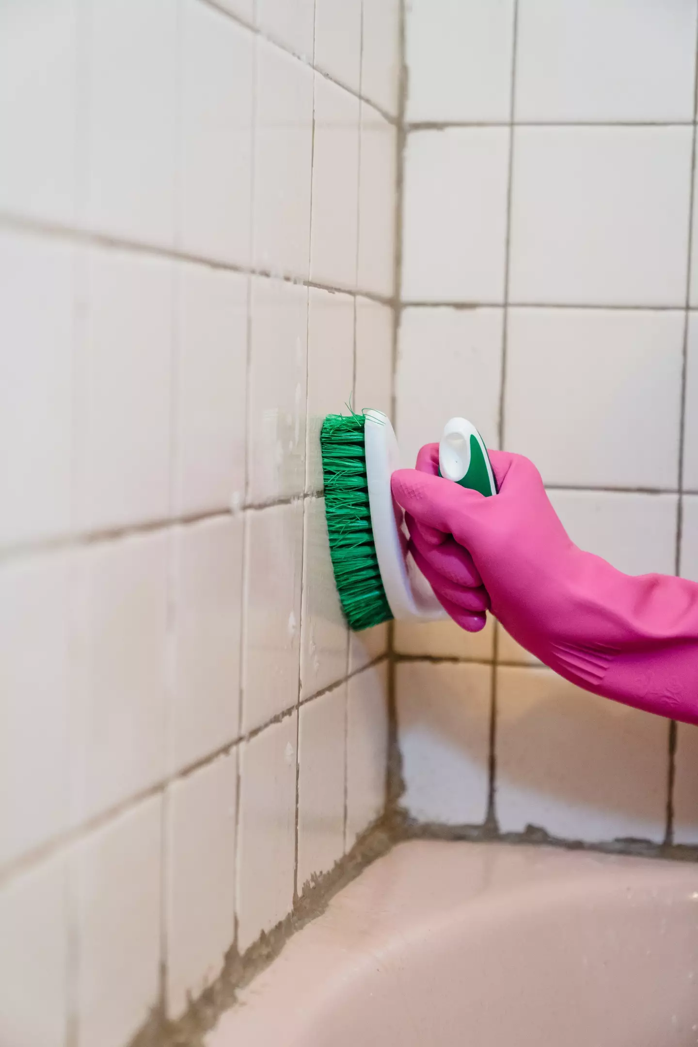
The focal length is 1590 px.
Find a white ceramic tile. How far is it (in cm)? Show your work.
Position in the image: (119, 671)
Edges: (109, 807), (132, 537)
Size in the image = √((132 − 109)² + (807 − 537)²) = 271 px
Physical size ≈ 12.1 cm
Distance = focal length × physical size ÷ size in the image = 1590 × 12.1 ÷ 271 = 71.0 cm
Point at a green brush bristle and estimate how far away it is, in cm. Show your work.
Position in the image: (352, 521)
Edges: (337, 415), (364, 628)
Size in the image = √((364 − 337)² + (628 − 415)²) = 215 px
Physical size ≈ 12.5 cm
Distance = focal length × physical size ÷ size in the image = 1590 × 12.5 ÷ 215 = 92.4 cm
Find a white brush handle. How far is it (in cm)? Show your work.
Position in the image: (389, 519)
Edges: (396, 620), (446, 423)
Size in the image = √((446 − 396)² + (620 − 423)²) = 203 px
Physical size ≈ 11.7 cm
Distance = focal length × physical size ÷ size in the image = 1590 × 11.7 ÷ 203 = 91.6 cm
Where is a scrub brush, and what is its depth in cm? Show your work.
Position in the image: (379, 517)
Edges: (366, 628), (387, 417)
Size in the image = √((387 − 366)² + (628 − 417)²) = 212 px
Physical size ≈ 12.3 cm
Distance = focal length × physical size ÷ size in the image = 1590 × 12.3 ÷ 212 = 92.2 cm
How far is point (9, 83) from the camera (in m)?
0.633
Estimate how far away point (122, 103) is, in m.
0.691
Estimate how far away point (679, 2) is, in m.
1.012
